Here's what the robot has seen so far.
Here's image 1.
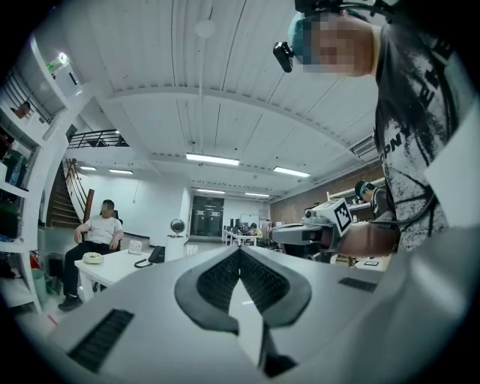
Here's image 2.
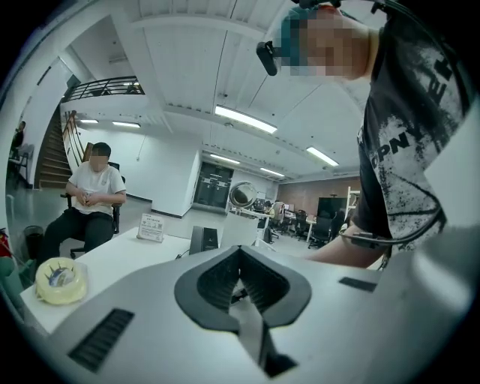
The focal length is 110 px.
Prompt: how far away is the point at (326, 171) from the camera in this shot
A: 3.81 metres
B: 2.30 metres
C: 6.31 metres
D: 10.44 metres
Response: A

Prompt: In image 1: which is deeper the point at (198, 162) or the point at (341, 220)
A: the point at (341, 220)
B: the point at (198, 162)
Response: B

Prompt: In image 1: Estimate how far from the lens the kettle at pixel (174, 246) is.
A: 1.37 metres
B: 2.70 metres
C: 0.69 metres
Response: C

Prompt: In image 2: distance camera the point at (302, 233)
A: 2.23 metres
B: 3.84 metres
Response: B

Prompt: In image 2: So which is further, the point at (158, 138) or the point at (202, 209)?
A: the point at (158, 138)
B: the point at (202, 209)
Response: B

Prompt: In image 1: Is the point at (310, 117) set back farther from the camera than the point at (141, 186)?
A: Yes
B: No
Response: B

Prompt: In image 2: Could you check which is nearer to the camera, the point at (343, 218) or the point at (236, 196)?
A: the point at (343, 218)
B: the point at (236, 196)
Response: B

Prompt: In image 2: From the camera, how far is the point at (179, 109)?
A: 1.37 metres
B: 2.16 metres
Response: B

